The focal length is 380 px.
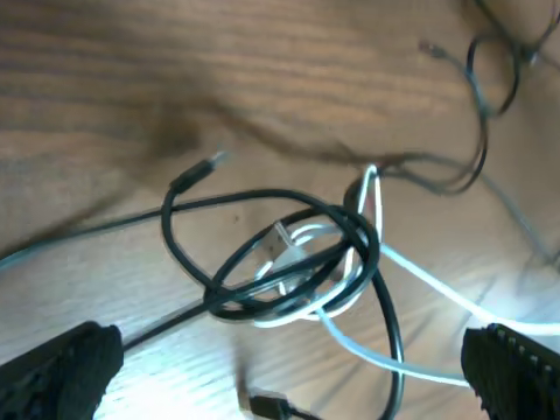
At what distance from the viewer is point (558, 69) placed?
1.585ft

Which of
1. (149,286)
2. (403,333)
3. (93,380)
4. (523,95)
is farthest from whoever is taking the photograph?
(523,95)

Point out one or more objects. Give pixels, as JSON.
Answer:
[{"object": "black cables", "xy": [233, 306]}]

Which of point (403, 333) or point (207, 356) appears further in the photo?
point (403, 333)

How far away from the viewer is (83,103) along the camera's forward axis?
197mm

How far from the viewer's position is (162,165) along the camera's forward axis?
0.22 metres

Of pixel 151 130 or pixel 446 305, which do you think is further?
pixel 446 305

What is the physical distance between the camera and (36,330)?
185mm

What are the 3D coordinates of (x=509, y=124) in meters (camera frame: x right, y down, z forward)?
(0.259, -0.097, 0.415)

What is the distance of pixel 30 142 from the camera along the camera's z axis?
0.607 feet

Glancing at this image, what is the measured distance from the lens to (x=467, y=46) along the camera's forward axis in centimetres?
37.4

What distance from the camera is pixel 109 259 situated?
0.665ft

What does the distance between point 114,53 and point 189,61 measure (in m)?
0.04

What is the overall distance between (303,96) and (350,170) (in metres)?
0.07

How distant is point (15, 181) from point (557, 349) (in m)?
0.60

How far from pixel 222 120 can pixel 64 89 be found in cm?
8.5

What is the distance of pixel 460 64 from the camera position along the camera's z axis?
36.8 centimetres

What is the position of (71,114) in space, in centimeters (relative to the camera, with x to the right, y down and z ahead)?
(-10.5, -4.8, 19.4)
